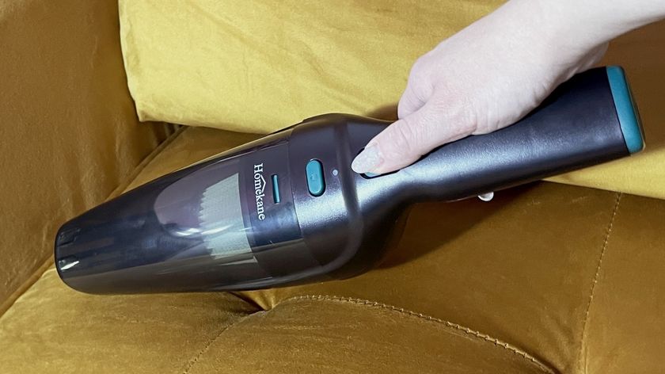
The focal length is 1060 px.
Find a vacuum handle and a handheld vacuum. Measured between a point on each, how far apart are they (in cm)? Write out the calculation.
Vacuum handle: at (537, 140), depth ≈ 63.4 cm
Handheld vacuum: at (324, 197), depth ≈ 67.8 cm
Difference across the image ≈ 13.2 cm
Depth difference = 67.8 - 63.4 = 4.4 cm
Distance = sqrt(difference across the image^2 + depth difference^2) = sqrt(13.2^2 + 4.4^2) = 13.9 cm
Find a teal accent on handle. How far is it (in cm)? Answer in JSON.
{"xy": [625, 109], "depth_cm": 61.8}
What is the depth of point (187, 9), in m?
0.84
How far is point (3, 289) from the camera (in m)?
0.82
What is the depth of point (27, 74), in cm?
81.2
